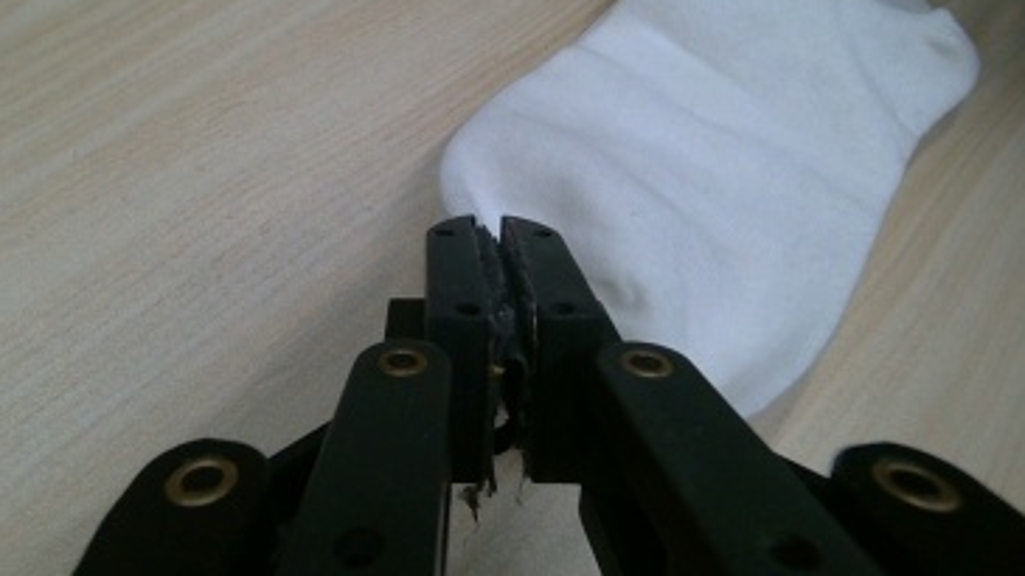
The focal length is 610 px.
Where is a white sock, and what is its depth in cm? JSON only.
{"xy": [706, 139], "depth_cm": 14.4}
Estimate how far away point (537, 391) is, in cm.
7.6
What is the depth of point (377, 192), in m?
0.133
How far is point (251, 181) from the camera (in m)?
0.130
